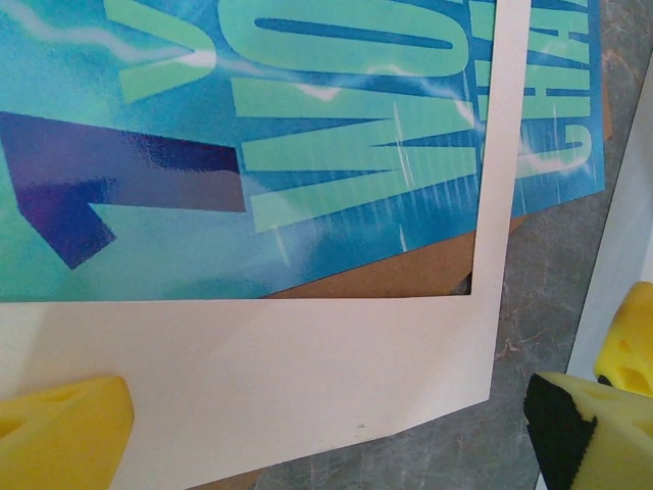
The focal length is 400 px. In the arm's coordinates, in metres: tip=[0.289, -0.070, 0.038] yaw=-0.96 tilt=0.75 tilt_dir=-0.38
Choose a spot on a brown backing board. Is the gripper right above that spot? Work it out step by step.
Brown backing board: at (408, 278)
Spot straight below the gripper: (266, 360)
Offset right in the picture ≈ 0.058 m
Offset up in the picture ≈ 0.019 m
Picture right, in the arm's axes = (cos(yaw), sin(yaw)) = (cos(-0.96), sin(-0.96)) = (0.574, -0.819)
Picture up, in the arm's axes = (-sin(yaw), cos(yaw)) = (0.819, 0.574)
Move = offset right × picture right + offset up × picture up = 0.058 × (0.574, -0.819) + 0.019 × (0.819, 0.574) = (0.049, -0.037) m
Target = tip + move = (0.289, -0.070) + (0.049, -0.037) = (0.338, -0.107) m
Distance to move = √(0.049² + (-0.037)²) = 0.061 m
Lined up (within 0.02 m)? 0.061 ≥ 0.02, so no
